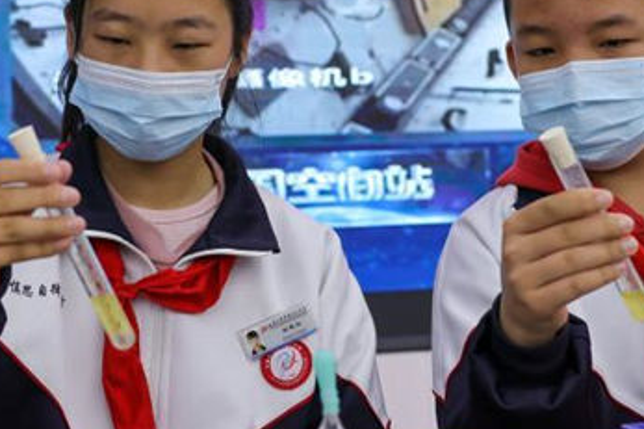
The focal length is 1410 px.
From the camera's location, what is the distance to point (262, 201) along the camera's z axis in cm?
149

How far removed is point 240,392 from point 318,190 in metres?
1.31

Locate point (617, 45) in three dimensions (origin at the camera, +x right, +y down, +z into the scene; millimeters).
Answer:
(328, -187, 1538)

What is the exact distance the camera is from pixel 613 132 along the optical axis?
1.52 m

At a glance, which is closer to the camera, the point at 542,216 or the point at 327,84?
the point at 542,216

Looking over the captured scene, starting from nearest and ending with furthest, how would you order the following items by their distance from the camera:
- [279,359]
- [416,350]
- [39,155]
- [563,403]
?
1. [39,155]
2. [563,403]
3. [279,359]
4. [416,350]

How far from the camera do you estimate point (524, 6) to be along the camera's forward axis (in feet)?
5.16

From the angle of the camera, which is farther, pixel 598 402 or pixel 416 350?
pixel 416 350

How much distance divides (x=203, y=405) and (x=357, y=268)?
4.38ft

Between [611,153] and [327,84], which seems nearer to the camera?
[611,153]

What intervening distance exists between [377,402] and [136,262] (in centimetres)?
28

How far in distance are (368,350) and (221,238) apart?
20 cm

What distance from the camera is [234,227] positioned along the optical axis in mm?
1421

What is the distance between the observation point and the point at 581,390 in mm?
1205

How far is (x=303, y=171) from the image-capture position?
2674 mm

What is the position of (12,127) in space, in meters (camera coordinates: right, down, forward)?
(-0.55, -0.16, 2.54)

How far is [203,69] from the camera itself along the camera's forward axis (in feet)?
4.74

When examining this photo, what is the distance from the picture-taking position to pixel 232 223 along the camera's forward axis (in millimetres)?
1424

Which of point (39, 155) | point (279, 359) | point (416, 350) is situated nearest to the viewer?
point (39, 155)

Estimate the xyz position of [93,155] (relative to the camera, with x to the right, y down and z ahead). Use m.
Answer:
(-0.23, -0.06, 1.46)

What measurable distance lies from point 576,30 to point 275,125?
1.18 meters

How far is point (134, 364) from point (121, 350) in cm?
6

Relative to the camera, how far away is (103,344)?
1379mm
